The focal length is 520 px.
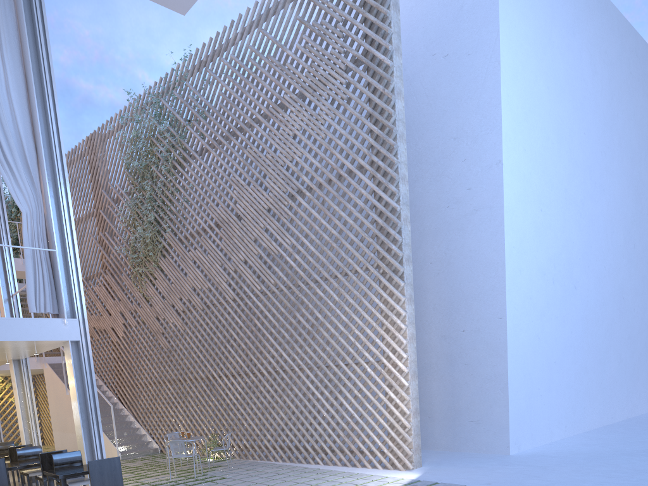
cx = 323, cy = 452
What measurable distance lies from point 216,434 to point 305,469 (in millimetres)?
1668

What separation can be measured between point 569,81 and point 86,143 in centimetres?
583

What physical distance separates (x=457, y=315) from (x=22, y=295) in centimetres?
783

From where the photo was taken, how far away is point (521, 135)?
4.52m

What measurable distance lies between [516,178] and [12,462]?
15.8ft

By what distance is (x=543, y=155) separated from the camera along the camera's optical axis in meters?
4.81

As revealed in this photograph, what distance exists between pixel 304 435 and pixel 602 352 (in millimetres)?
3685

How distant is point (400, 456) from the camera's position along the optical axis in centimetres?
430

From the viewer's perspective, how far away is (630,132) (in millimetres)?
6248

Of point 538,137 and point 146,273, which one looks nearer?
point 538,137

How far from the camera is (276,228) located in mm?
4808

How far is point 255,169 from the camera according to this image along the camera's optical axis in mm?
4954

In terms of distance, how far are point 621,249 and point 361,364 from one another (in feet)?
13.4

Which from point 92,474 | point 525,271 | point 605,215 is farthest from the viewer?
point 605,215

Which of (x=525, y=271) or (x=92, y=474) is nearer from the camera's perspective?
(x=92, y=474)

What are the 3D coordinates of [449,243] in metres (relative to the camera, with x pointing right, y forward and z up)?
(1.16, 4.81, 1.93)

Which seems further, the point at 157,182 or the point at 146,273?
the point at 146,273

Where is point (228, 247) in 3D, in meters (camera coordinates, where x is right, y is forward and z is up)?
(-0.96, 5.27, 2.08)

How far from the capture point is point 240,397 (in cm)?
552

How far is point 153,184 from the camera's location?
5.94 metres

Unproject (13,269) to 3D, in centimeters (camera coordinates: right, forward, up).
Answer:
(-317, 531, 186)

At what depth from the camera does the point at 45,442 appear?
916cm

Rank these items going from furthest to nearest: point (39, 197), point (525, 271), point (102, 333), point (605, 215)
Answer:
point (102, 333)
point (605, 215)
point (525, 271)
point (39, 197)
